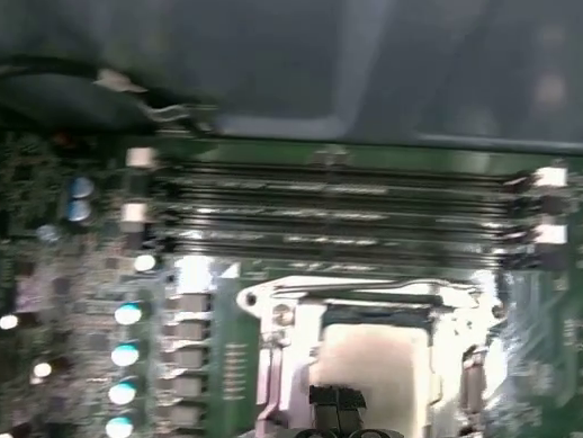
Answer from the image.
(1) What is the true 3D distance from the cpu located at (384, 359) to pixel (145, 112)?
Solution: 12.6cm.
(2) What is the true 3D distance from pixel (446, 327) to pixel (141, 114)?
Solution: 13.8cm.
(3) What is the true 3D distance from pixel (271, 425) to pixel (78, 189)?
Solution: 11.6cm.
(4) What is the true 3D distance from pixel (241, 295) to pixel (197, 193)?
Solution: 4.4cm.
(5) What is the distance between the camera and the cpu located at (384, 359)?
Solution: 16.1cm.
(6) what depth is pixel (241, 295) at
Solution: 17.4cm.
